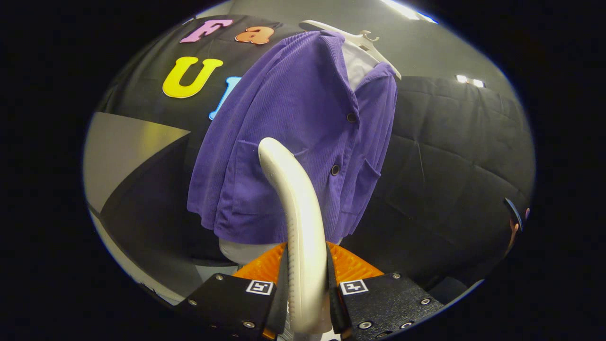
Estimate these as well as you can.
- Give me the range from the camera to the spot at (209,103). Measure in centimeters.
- Maybe 57.8 centimeters.
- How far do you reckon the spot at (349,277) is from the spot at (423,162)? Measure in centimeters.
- 71.8 centimeters or so.
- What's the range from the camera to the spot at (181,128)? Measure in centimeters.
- Approximately 55.0 centimeters.
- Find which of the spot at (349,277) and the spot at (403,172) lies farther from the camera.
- It would be the spot at (403,172).
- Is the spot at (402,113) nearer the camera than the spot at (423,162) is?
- no
